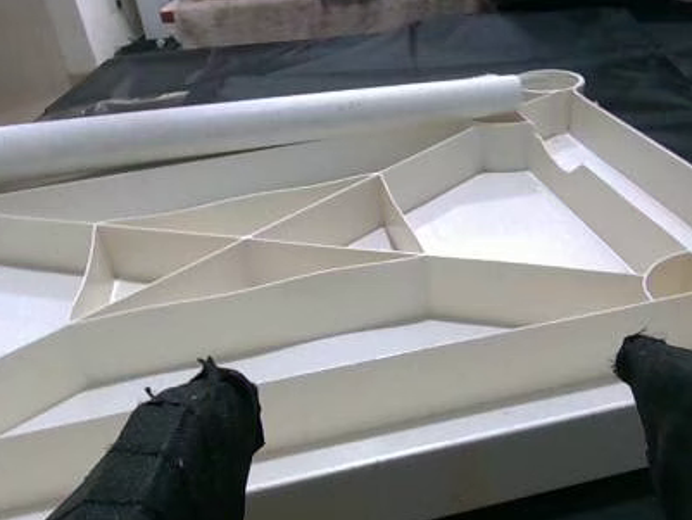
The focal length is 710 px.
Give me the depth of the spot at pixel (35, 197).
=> Around 17.2 inches
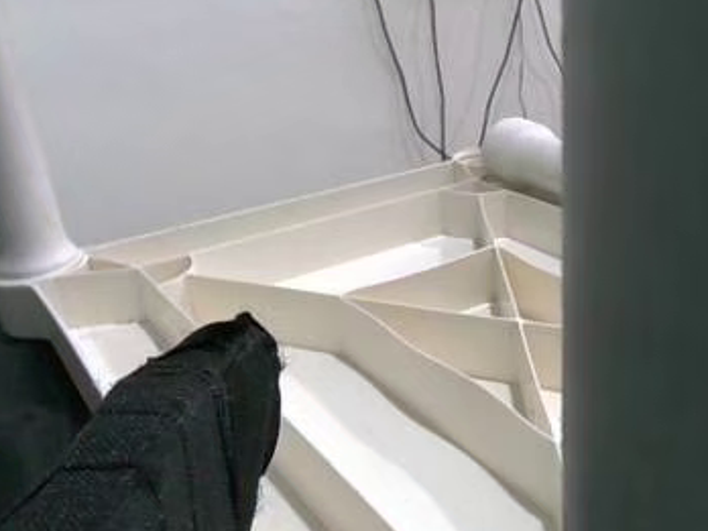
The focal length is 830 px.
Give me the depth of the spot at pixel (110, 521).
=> Around 2.6 inches
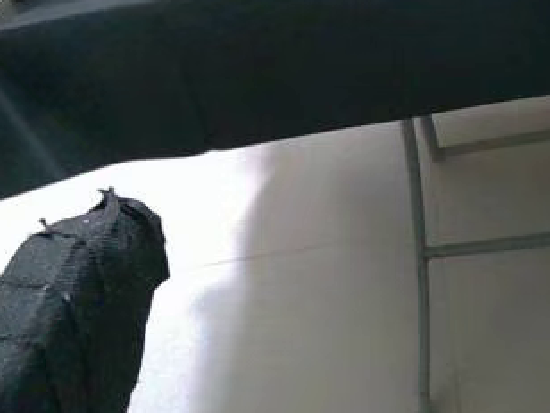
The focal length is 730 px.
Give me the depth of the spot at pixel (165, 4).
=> Around 16.6 inches
